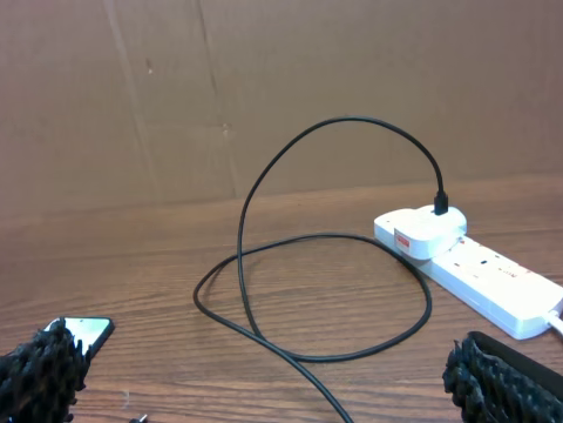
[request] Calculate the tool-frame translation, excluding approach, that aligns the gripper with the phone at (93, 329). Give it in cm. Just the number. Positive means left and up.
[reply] (19, -20)
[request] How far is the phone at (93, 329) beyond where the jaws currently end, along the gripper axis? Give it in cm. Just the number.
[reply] 22
